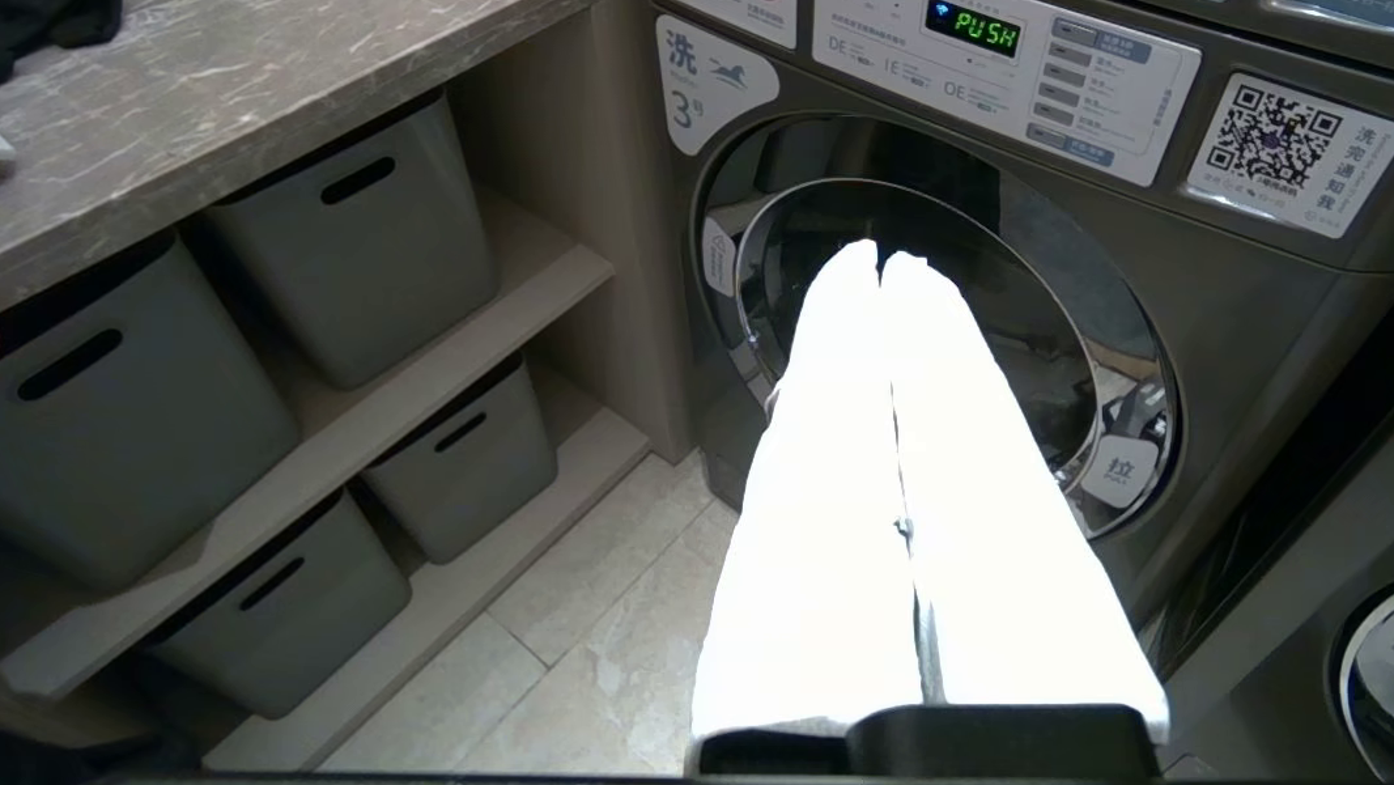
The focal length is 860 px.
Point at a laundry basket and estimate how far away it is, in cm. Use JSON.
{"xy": [356, 240], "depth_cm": 84.7}
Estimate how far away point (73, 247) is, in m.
0.59
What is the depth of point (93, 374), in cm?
68.8
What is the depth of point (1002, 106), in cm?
60.5
